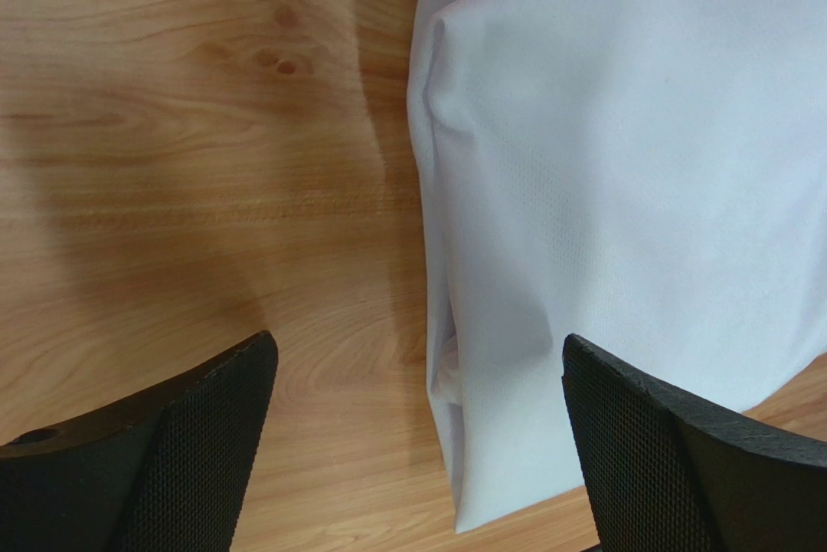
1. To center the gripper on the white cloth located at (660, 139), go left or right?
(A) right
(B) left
A
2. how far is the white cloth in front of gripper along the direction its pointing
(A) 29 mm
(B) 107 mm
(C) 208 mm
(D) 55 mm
D
